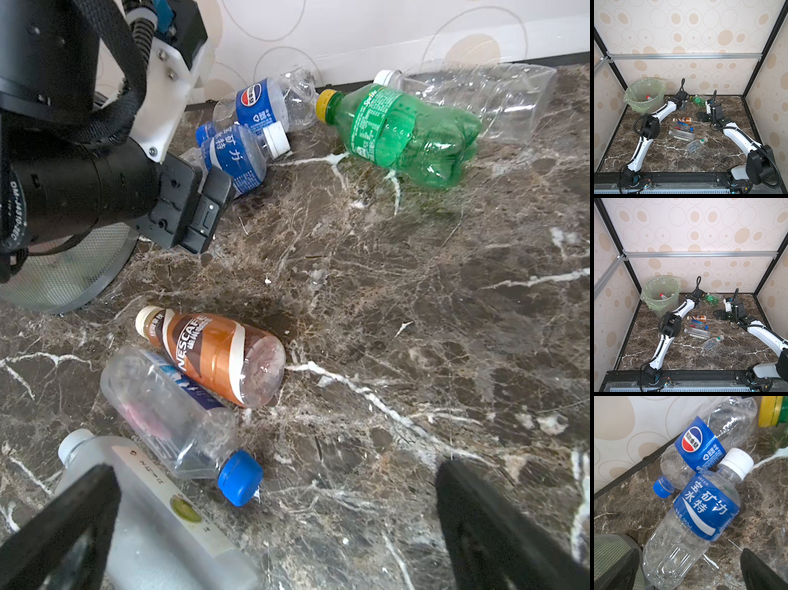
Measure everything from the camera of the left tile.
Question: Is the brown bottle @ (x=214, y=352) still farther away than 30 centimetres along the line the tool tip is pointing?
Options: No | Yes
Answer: No

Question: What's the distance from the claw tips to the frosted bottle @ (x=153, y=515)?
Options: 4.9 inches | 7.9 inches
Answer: 7.9 inches

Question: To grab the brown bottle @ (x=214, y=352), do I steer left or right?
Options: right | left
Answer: left

